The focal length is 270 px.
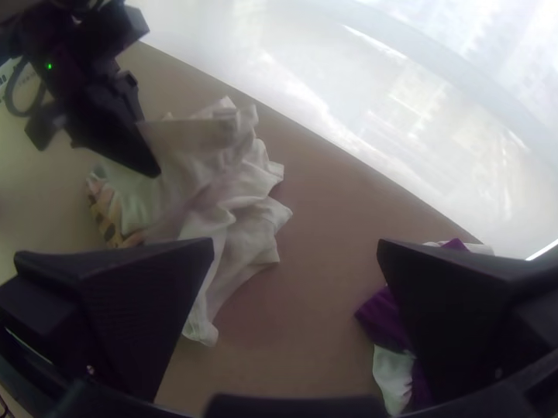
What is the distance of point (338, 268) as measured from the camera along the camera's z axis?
0.353 metres

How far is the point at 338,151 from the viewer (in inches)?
18.20

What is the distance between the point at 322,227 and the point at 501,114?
46.0 centimetres

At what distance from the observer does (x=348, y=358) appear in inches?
11.43

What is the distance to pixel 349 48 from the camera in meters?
0.524

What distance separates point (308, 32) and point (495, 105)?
480 millimetres

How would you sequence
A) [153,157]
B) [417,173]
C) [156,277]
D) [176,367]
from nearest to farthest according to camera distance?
[156,277] → [153,157] → [176,367] → [417,173]

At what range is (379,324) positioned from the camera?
29.3 cm

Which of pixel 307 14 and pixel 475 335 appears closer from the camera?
pixel 475 335

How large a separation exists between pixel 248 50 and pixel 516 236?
0.969 m

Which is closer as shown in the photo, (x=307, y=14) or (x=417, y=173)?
(x=307, y=14)

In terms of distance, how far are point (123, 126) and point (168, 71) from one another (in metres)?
0.428

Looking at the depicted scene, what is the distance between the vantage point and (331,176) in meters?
0.431

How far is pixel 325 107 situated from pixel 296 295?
21.10 inches

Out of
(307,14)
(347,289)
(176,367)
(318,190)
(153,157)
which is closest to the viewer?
(153,157)

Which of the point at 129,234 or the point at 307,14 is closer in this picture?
the point at 129,234

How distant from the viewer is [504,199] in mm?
496

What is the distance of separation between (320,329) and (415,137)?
504 mm

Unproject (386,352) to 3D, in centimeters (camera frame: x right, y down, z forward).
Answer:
(13.1, 18.8, 28.4)

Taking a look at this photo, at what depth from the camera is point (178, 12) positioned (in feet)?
2.332

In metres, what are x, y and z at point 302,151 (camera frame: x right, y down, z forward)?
(0.040, -0.099, 0.448)

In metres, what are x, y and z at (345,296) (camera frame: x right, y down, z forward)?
(0.085, 0.117, 0.333)

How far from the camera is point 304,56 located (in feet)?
1.998
